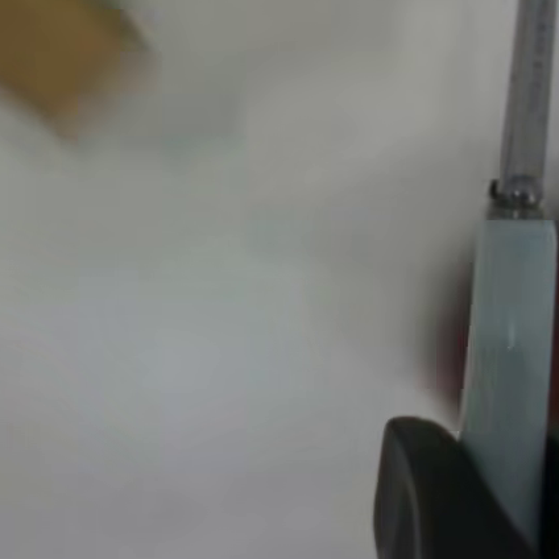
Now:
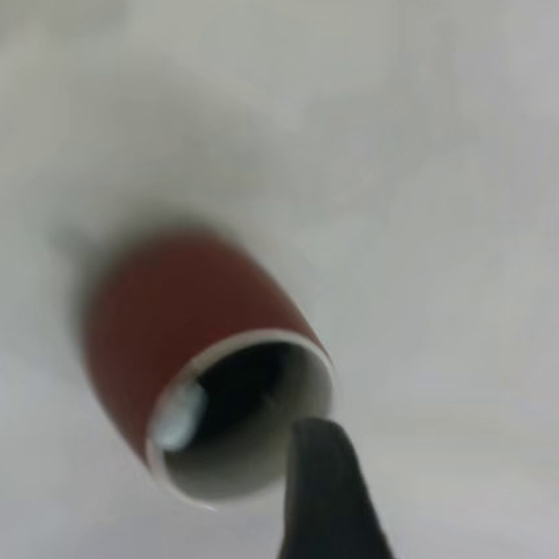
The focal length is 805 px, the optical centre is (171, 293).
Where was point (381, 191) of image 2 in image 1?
out of view
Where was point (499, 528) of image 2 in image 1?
out of view
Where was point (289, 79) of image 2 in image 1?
out of view
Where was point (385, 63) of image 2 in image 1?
out of view
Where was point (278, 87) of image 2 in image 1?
out of view
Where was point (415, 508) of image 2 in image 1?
out of view
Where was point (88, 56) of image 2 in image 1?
out of view
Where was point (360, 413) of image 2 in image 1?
out of view
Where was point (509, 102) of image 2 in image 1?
out of view
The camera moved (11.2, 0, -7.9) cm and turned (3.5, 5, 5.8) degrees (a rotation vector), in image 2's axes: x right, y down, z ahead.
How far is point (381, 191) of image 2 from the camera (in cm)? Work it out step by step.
In image 1: out of view, so can't triangulate
Depth by eye ≈ 39.2 cm
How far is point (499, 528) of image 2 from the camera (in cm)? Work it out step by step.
In image 1: out of view, so can't triangulate
Depth by eye ≈ 54.3 cm
